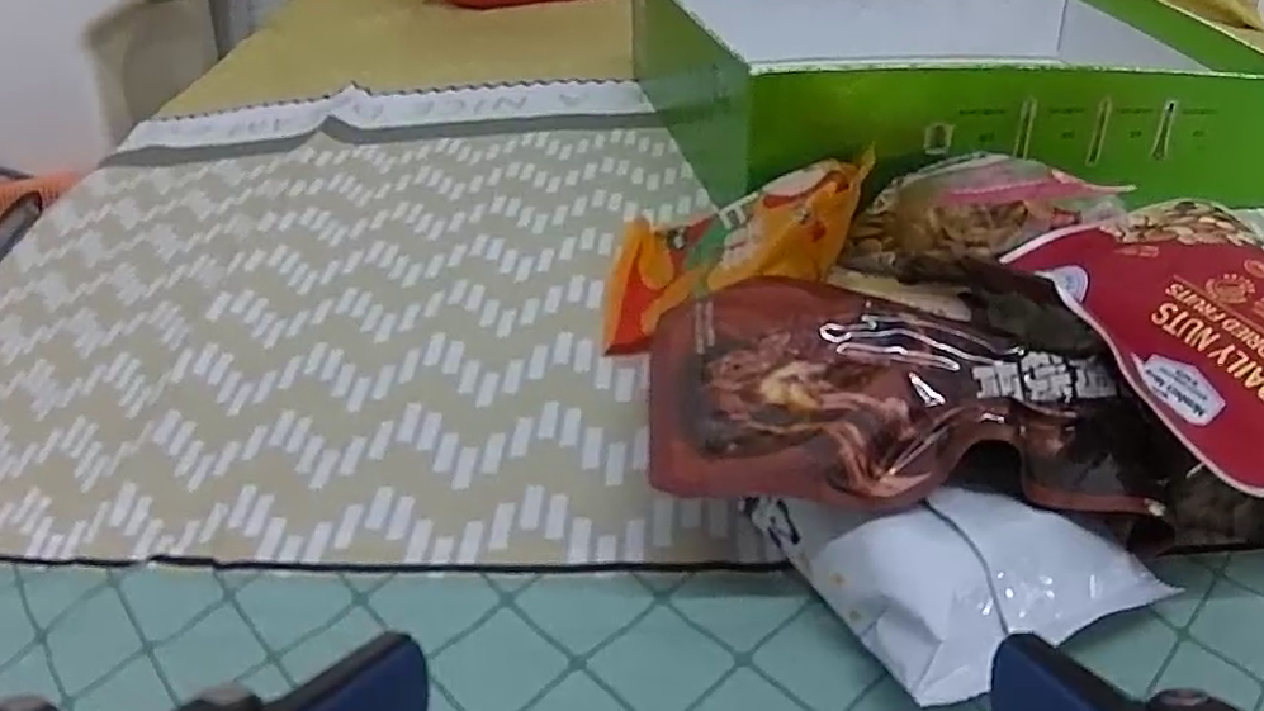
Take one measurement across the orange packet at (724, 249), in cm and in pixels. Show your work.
Real size ≈ 9.1 cm
Endpoints: (605, 300), (860, 192)
Size in the image = sqrt((860 - 605)^2 + (300 - 192)^2) = 277 px
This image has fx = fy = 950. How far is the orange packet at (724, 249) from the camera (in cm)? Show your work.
Depth = focal length * real size / size in the image = 950 * 9.1 / 277 = 31.2 cm
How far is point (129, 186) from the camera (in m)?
0.396
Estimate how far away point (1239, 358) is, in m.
0.219
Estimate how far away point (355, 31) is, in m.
0.584
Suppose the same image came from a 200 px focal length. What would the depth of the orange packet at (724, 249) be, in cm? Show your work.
Depth = focal length * real size / size in the image = 200 * 9.1 / 277 = 6.6 cm
